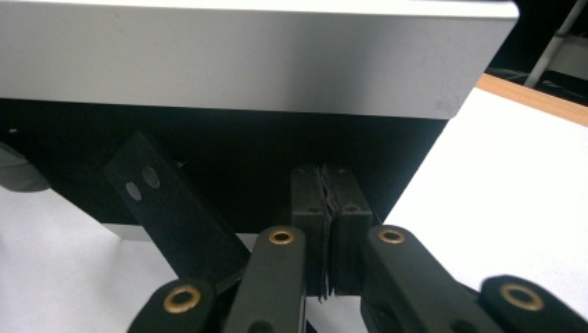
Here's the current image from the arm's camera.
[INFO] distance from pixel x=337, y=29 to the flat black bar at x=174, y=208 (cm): 7
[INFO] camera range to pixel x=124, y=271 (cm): 18
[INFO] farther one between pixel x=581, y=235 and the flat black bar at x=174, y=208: pixel x=581, y=235
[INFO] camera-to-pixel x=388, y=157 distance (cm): 9
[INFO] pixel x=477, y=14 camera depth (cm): 7
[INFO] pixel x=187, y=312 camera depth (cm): 5
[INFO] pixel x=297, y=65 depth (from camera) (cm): 7
